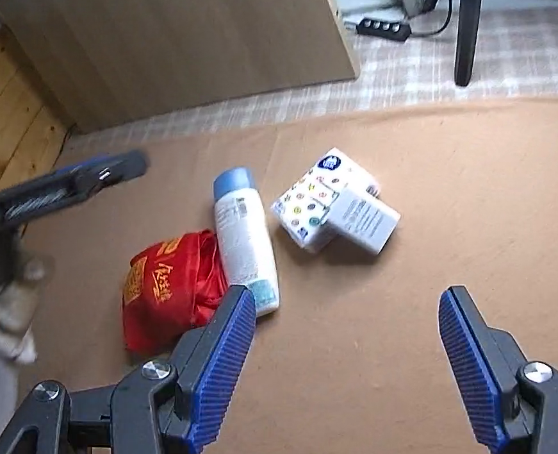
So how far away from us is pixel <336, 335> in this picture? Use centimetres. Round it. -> 28 cm from the camera.
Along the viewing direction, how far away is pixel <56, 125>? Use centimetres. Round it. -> Close to 69 cm.
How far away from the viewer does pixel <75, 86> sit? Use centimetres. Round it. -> 57 cm or so.
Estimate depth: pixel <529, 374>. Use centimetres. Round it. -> Pixel <529, 374> sits about 7 cm away.
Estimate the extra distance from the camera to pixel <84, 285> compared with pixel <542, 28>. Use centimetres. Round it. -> My estimate is 16 cm.
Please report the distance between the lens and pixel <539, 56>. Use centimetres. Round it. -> That's 29 cm.
